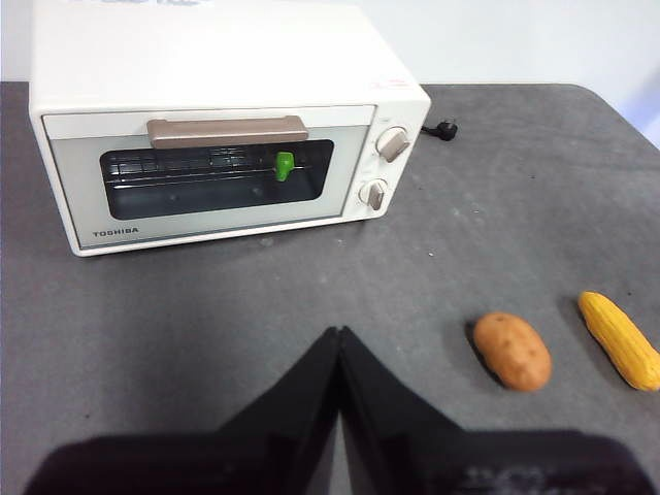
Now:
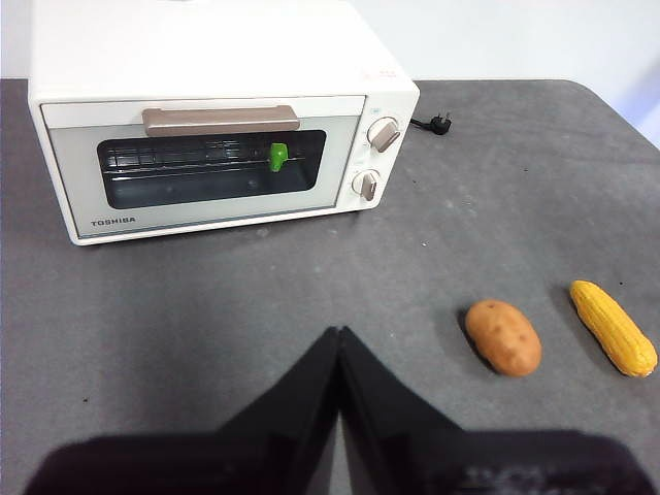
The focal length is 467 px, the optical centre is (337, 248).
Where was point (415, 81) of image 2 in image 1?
[423, 87]
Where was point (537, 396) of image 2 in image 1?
[546, 412]
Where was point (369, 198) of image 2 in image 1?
[376, 207]
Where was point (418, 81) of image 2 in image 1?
[425, 86]
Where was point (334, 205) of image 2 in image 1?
[340, 214]
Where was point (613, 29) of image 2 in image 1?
[620, 33]
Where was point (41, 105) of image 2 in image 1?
[43, 116]
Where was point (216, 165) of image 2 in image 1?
[220, 174]
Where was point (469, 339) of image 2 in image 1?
[477, 353]
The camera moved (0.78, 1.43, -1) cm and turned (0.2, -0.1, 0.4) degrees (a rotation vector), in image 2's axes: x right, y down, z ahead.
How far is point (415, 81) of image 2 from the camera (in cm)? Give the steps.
Match in image 1: (423, 87)
Lens distortion: small
Without the rotation = (423, 87) rotated by (-0.2, 0.1, -0.4) degrees = (423, 88)
Shift in x = 423 - 415 = 8 px, too small to triangulate
Estimated depth ~ 94.3 cm
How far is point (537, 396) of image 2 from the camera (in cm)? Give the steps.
Match in image 1: (546, 412)
Lens distortion: small
Without the rotation = (546, 412) rotated by (-0.2, 0.1, -0.4) degrees = (548, 412)
Shift in y = 412 - 396 = 16 px
Pixels from centre = 412 - 248 = 164 px
Depth = (focal length * move down - pixels from centre * move ahead) / shift = (467 * 1.43 - 164 * (-1)) / 16 = (667.81 - (-164)) / 16 = 831.81 / 16 = 52.0 cm
